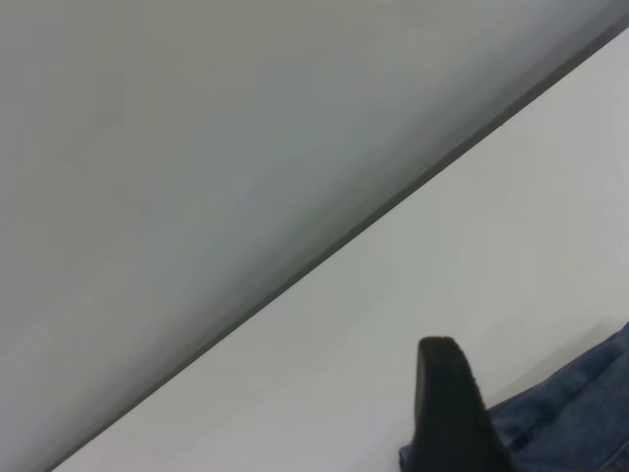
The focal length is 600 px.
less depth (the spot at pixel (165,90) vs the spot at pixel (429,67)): the spot at pixel (165,90)
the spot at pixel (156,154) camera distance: 15.2 in
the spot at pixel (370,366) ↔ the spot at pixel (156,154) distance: 9.4 in
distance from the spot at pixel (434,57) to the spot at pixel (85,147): 10.7 in
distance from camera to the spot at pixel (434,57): 18.6 in
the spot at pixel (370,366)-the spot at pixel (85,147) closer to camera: the spot at pixel (85,147)
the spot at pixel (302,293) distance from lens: 21.2 in
